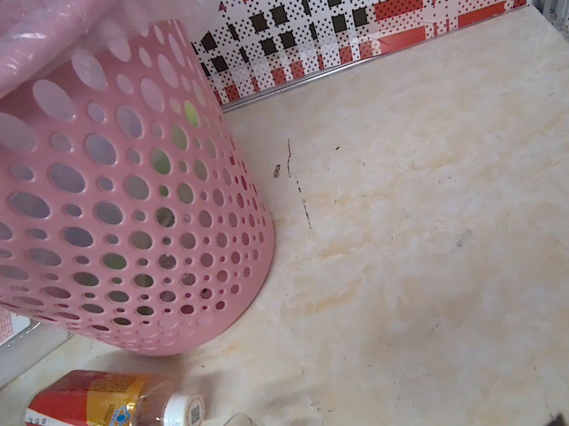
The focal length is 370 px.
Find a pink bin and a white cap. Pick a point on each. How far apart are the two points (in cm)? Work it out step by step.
Pink bin: at (122, 217), depth ≈ 21.9 cm
White cap: at (183, 412), depth ≈ 28.8 cm
Gap in the image plane ≈ 13.7 cm
Depth gap = 28.8 - 21.9 = 6.9 cm
Total distance = sqrt(gap in the image plane^2 + depth gap^2) = sqrt(13.7^2 + 6.9^2) = 15.3 cm
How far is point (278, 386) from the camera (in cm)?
32.0
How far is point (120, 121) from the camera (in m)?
0.194
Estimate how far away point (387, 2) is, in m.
0.511
